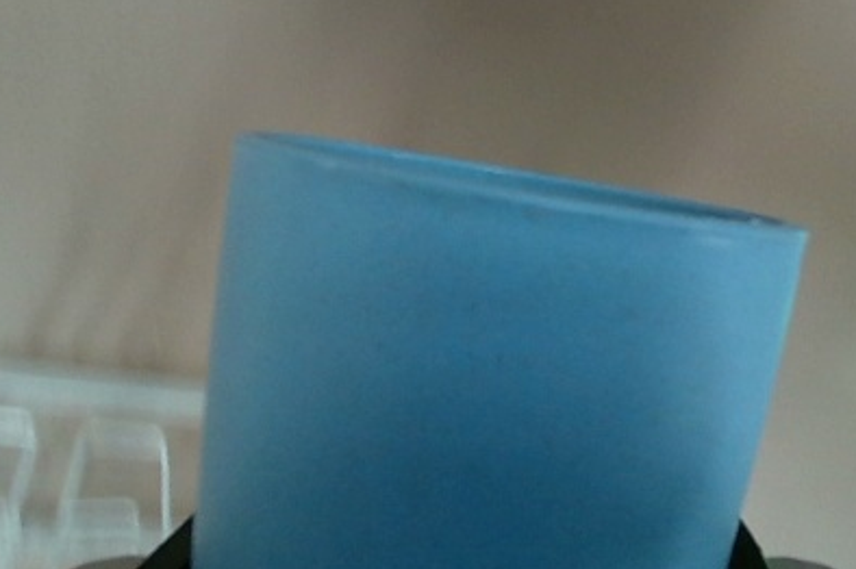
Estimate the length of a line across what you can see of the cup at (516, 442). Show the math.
Real size ~ 6.4 cm
Edges: (208, 402), (750, 474)
Size in pixels = sqrt((750 - 208)**2 + (474 - 402)**2) = 547 px
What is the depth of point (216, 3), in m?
0.360
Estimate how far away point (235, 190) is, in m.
0.093
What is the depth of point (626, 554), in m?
0.091
